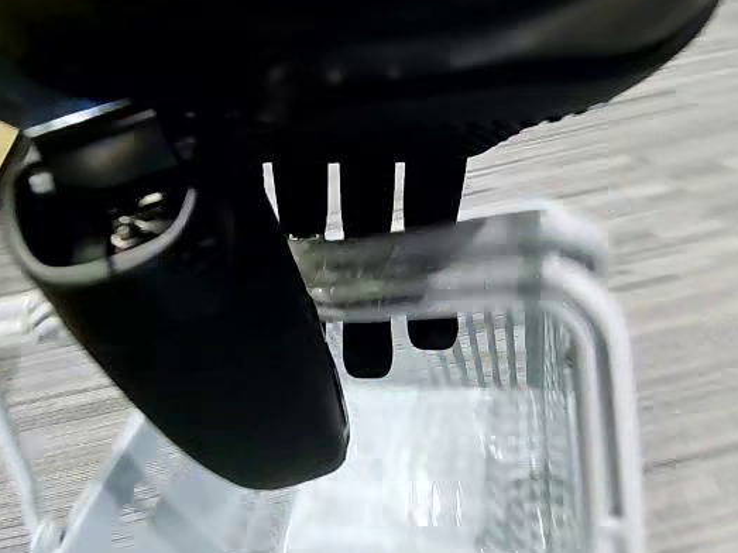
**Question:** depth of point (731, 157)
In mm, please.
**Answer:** Depth: 1021 millimetres.

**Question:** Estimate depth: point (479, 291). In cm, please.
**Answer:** 9.7 centimetres, roughly.

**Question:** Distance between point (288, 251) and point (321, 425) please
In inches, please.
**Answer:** Looks like 1.4 inches.

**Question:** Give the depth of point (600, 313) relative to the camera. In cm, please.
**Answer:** About 14.9 centimetres.

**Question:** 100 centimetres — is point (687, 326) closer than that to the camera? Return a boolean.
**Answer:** true

